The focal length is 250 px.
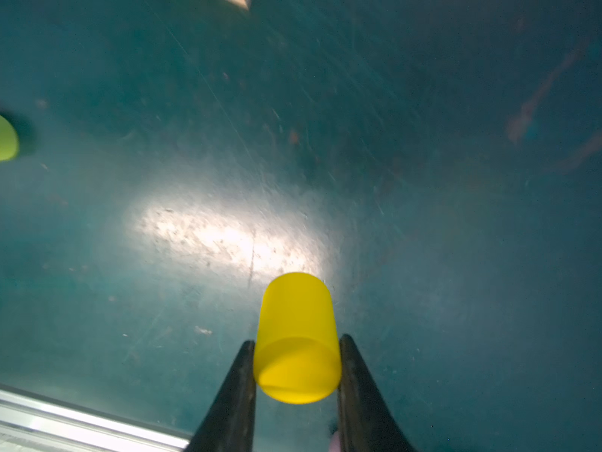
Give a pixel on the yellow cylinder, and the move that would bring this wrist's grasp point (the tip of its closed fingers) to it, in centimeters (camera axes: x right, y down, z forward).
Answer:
(297,313), offset (0.5, -1.7, -1.0)

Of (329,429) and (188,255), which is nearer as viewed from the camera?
(188,255)

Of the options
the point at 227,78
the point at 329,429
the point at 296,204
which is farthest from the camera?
the point at 329,429

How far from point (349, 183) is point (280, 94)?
0.224 feet

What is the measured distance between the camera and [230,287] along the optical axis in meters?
0.20

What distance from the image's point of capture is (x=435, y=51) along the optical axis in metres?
0.14

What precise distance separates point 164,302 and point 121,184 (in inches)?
3.61

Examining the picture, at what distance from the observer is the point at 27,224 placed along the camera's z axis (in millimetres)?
179

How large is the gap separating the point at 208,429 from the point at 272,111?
5.67 inches

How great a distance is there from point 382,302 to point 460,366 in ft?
0.29

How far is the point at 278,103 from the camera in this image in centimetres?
15.1

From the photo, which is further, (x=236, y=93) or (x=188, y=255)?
(x=188, y=255)

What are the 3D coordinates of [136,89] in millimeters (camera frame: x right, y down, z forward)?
(-103, -80, 148)

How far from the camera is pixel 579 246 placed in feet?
0.60

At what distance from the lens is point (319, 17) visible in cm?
13.6

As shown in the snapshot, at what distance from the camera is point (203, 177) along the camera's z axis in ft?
0.55

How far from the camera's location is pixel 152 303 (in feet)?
0.66

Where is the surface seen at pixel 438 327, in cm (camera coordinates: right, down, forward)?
(10.6, 7.2, 20.8)
